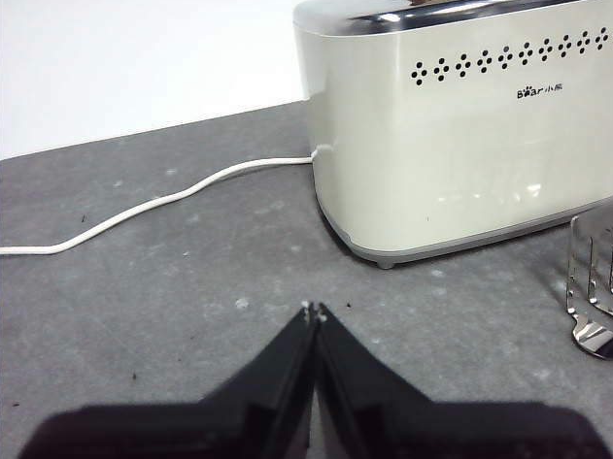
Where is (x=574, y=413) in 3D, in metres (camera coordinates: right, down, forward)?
(0.035, 0.024, 0.056)

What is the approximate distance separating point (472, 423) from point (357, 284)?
0.273 meters

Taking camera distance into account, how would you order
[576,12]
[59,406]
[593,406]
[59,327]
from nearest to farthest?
1. [593,406]
2. [576,12]
3. [59,406]
4. [59,327]

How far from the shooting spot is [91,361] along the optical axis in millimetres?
299

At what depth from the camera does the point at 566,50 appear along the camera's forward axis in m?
0.261

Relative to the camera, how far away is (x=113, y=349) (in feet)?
1.003

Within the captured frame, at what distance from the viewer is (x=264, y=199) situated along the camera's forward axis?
0.464 m

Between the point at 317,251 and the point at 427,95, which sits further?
the point at 317,251

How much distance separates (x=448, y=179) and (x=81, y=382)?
27.0 centimetres

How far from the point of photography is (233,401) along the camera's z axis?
3.11 inches

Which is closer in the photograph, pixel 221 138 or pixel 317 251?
pixel 317 251

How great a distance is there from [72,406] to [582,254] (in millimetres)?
358

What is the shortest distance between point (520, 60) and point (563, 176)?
0.099 metres

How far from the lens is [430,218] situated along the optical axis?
304mm

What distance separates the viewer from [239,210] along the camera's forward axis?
45.3 cm

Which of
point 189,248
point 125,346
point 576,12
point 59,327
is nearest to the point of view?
point 576,12

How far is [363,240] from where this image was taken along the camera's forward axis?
0.319 metres

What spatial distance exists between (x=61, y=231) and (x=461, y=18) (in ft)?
1.397

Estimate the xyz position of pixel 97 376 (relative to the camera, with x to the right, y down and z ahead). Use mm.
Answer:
(-134, 94, 287)

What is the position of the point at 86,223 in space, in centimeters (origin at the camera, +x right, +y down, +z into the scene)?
(-23.3, -0.6, 47.5)

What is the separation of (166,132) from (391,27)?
53.8cm

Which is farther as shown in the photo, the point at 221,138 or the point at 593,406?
the point at 221,138

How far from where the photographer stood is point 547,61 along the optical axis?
10.28 inches
